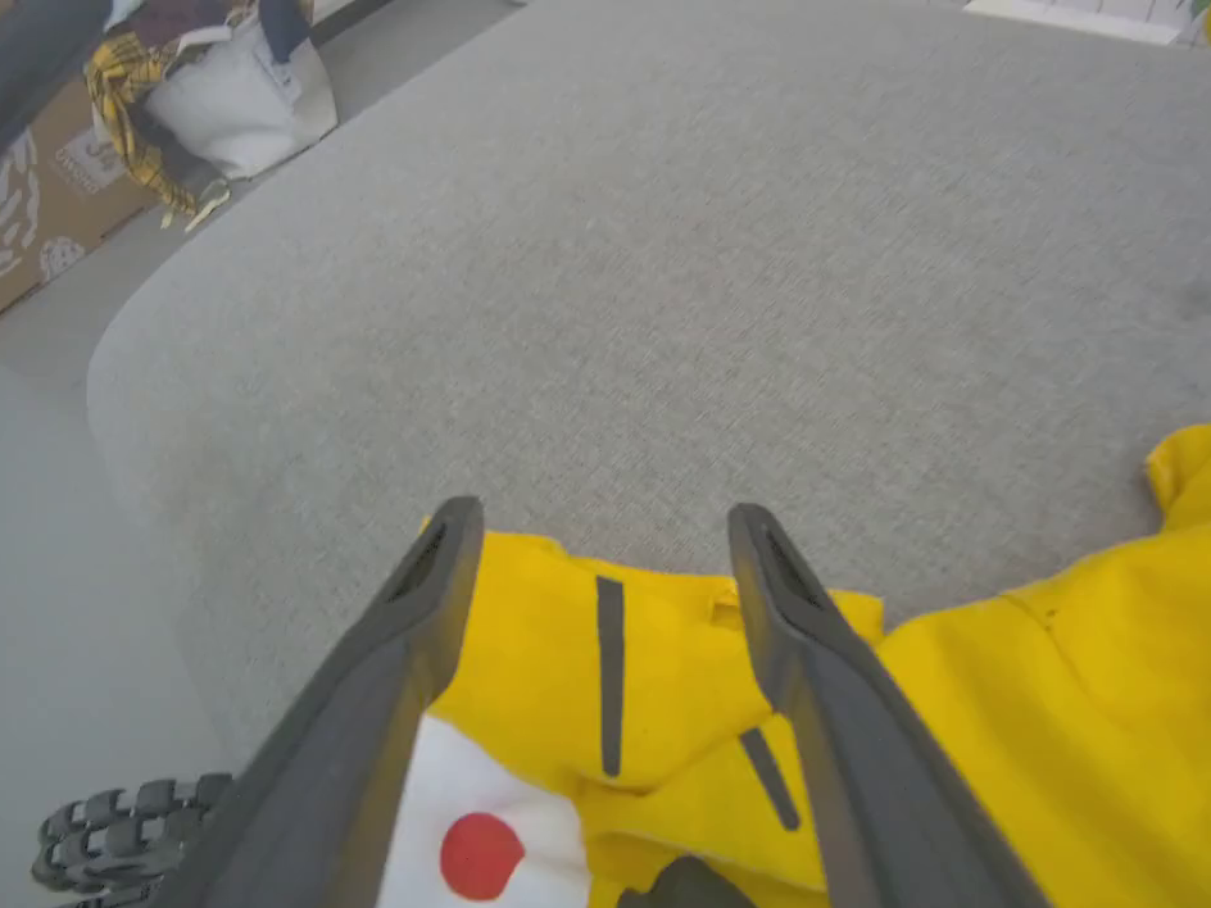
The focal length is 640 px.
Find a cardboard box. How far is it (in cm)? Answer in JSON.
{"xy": [53, 196], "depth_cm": 126.2}
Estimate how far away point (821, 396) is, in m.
0.20
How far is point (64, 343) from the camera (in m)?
1.29
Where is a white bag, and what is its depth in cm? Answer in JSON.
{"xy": [248, 107], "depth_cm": 122.5}
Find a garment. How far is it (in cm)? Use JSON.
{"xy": [1130, 694], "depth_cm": 11.8}
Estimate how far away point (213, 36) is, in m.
1.11
